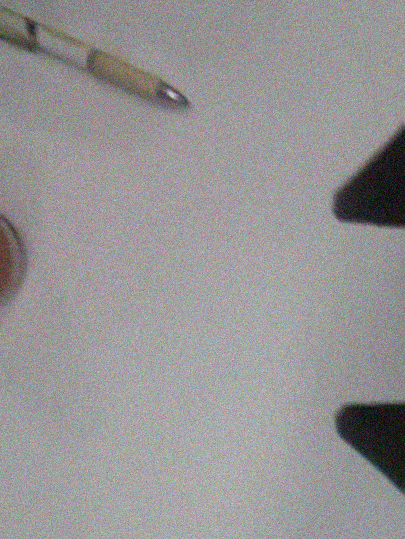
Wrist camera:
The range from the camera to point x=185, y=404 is 31.6 cm.
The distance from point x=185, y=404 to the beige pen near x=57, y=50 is 19.4 cm.
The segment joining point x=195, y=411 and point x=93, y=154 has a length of 14.3 cm.
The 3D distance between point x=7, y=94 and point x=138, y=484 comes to 21.6 cm.
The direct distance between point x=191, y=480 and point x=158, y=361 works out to 6.1 cm.
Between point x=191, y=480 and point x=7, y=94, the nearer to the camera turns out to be point x=191, y=480.
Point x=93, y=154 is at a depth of 34.4 cm.
